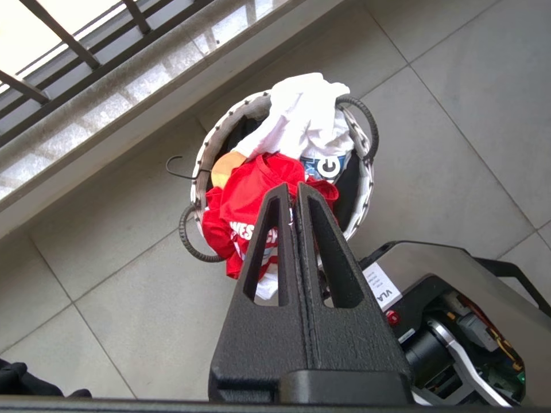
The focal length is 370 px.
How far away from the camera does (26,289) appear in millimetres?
1088

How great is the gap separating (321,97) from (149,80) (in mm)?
400

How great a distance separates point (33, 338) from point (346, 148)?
3.471 feet

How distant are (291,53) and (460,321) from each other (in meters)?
0.87

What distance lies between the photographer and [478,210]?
1138 mm

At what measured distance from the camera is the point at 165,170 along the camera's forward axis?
113.4 centimetres

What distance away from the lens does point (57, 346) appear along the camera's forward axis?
3.571ft

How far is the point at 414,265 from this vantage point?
841 mm

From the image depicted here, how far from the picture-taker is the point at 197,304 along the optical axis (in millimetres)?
1133

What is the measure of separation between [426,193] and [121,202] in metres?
0.91

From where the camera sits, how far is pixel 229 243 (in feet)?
2.27

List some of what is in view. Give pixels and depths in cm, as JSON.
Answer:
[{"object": "white garment", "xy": [304, 121], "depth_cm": 75.4}, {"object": "laundry basket", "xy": [203, 166], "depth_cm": 77.4}, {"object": "red garment", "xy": [241, 201], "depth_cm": 70.3}]

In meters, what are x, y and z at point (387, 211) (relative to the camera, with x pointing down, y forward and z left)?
(0.016, 1.126, -0.330)

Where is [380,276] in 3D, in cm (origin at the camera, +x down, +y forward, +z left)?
(15.5, 83.7, -23.0)

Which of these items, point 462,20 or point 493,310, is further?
point 462,20

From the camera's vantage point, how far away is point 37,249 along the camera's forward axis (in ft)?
3.60
